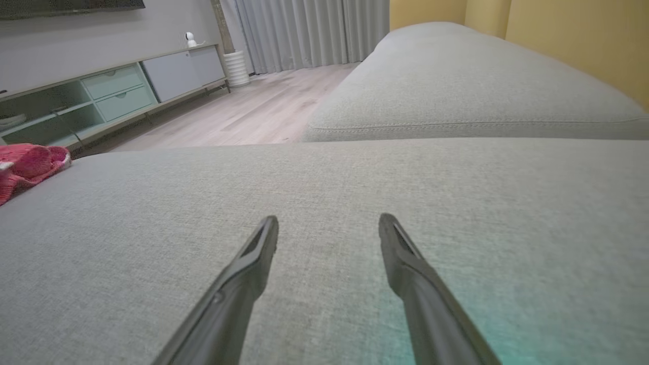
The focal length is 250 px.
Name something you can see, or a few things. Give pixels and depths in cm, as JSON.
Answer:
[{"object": "yellow wall", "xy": [582, 40], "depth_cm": 52.8}, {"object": "low cabinet", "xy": [116, 85], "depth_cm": 170.6}, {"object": "ribbed white cylinder", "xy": [236, 68], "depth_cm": 290.9}]

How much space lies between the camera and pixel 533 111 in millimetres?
347

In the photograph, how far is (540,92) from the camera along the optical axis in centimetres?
37.1

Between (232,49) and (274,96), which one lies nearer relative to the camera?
(274,96)

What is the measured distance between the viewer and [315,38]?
320.6 cm

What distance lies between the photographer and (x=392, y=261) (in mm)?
86

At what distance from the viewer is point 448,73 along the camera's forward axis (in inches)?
18.77

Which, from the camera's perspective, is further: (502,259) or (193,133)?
(193,133)

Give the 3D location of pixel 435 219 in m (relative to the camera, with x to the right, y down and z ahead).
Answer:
(0.061, 0.009, 0.137)

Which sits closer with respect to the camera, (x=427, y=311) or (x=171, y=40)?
(x=427, y=311)

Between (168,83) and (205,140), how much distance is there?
977mm

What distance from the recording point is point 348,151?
24.3 cm

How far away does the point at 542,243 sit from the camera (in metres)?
0.115

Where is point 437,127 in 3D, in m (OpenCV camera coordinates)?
(0.172, -0.117, 0.382)

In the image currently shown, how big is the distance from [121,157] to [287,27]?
3.630 metres

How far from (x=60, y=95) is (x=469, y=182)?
7.521 ft

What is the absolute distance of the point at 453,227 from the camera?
0.131m

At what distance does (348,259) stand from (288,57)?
3942 millimetres
